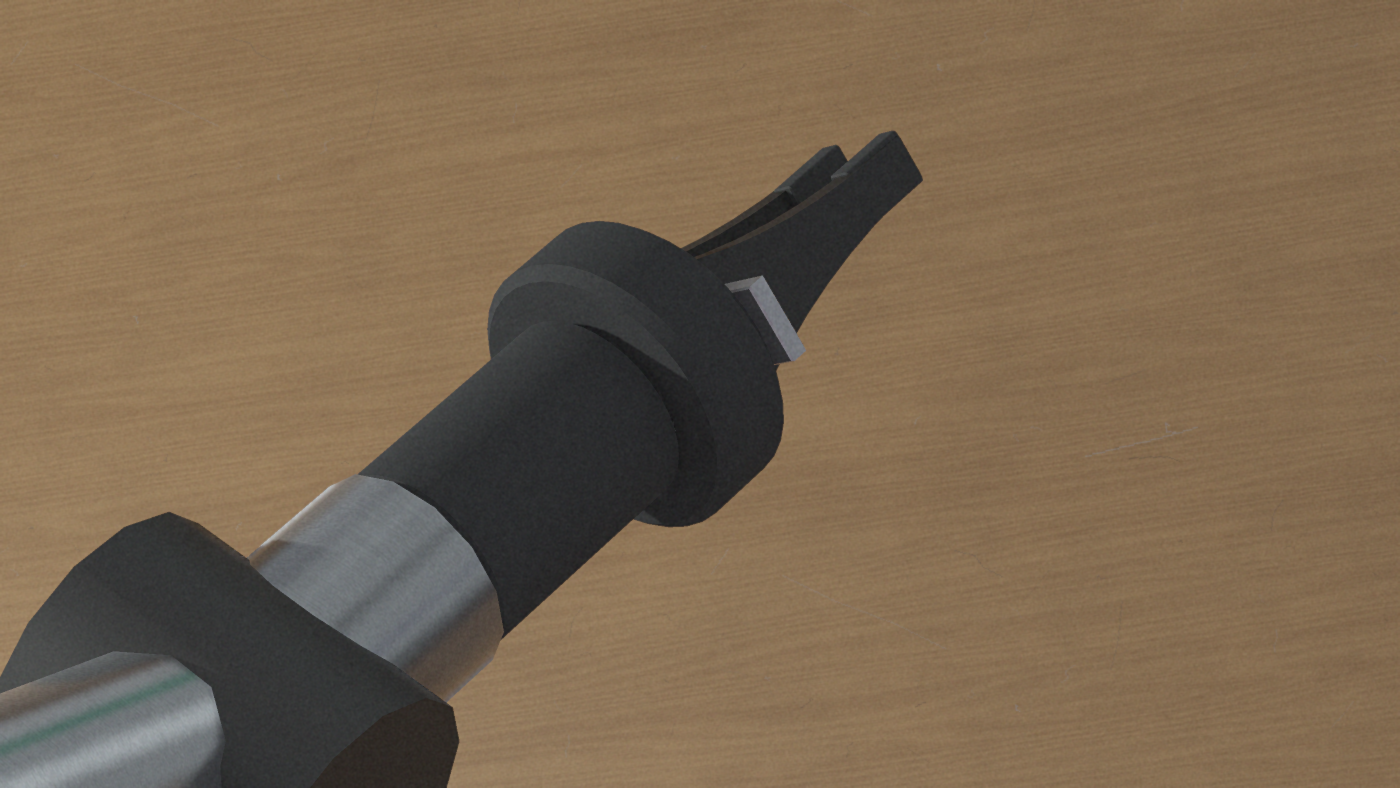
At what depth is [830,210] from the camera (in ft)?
4.229

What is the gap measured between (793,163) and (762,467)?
3.325 ft

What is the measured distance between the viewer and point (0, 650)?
88.52 inches

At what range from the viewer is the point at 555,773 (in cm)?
217.4

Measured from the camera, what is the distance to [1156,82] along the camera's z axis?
2.248 meters

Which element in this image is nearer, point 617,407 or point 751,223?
point 617,407

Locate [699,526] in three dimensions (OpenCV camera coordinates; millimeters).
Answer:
(0, 60, 2206)

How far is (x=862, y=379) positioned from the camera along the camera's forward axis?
221.9cm

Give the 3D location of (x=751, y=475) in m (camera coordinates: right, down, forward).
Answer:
(0.013, 0.021, 1.257)

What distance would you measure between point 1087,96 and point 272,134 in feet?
1.274

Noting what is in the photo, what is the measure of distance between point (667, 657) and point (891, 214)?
0.233 meters

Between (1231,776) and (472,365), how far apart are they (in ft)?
1.330

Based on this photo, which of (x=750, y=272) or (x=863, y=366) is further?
(x=863, y=366)

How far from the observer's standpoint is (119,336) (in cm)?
229.9

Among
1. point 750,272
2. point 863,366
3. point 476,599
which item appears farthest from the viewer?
point 863,366

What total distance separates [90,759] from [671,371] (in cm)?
20.3

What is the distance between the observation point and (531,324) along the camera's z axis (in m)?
1.256

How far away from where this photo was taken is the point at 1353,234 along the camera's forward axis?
2.201 meters

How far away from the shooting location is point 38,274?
231.9 centimetres

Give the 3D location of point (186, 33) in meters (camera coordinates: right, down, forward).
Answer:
(-0.247, -0.173, 2.354)

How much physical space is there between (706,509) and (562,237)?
79 millimetres

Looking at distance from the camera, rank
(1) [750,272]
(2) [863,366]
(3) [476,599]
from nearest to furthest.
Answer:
1. (3) [476,599]
2. (1) [750,272]
3. (2) [863,366]

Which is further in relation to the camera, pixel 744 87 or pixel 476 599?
pixel 744 87
